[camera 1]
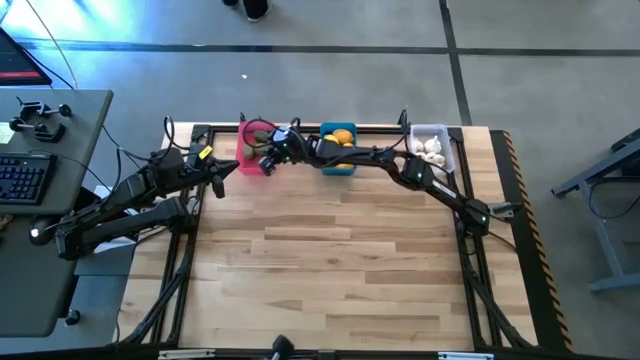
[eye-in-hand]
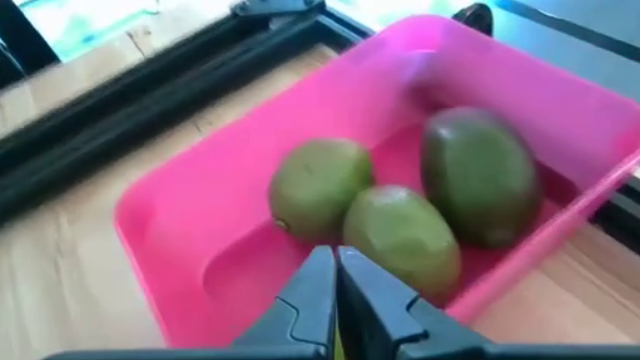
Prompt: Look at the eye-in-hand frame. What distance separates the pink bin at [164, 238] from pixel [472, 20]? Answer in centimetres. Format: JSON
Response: {"answer_cm": 22.3}

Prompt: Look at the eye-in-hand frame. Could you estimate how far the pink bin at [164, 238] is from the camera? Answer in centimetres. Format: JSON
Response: {"answer_cm": 18.7}

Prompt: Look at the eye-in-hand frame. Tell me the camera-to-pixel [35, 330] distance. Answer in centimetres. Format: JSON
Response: {"answer_cm": 21.5}

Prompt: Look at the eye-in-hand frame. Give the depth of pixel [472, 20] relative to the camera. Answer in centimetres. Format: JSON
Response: {"answer_cm": 26.0}

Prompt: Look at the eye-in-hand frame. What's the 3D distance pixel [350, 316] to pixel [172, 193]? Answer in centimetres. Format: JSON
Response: {"answer_cm": 12.9}

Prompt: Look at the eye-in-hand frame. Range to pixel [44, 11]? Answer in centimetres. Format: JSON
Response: {"answer_cm": 269.7}

